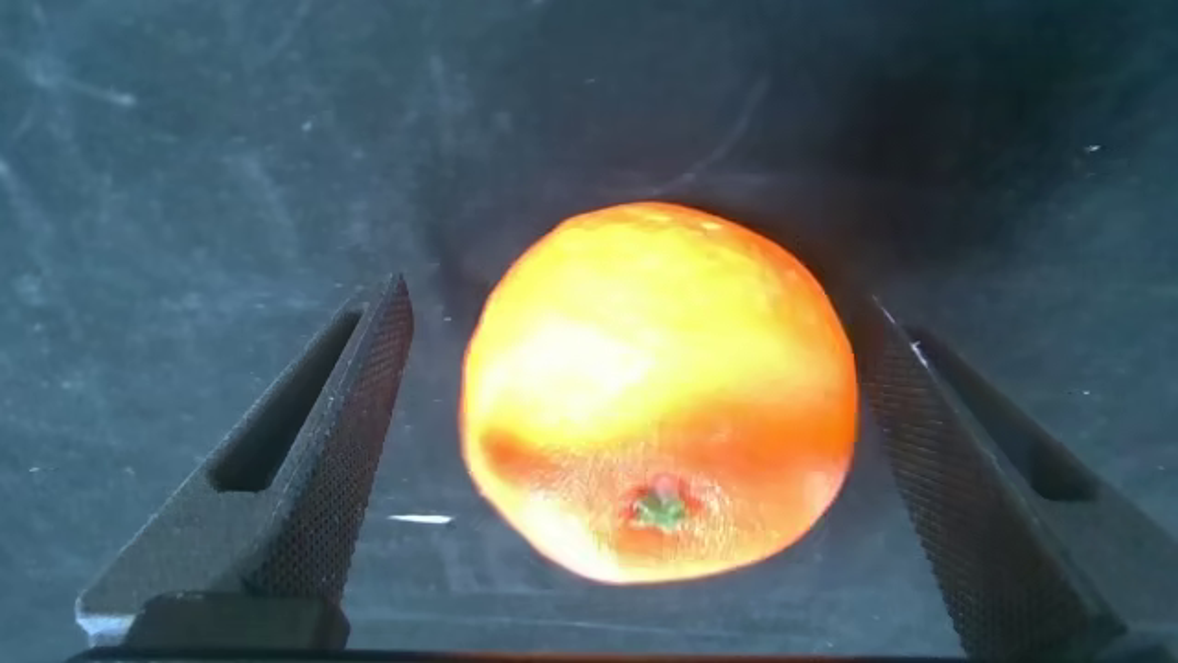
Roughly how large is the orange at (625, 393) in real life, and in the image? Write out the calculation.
True span ≈ 6.5 cm
Edge pixels: (462, 393), (856, 393)
Span in the image = 856 - 462 = 394 px
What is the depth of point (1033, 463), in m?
0.08
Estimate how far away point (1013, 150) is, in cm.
11.0
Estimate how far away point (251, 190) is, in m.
0.12
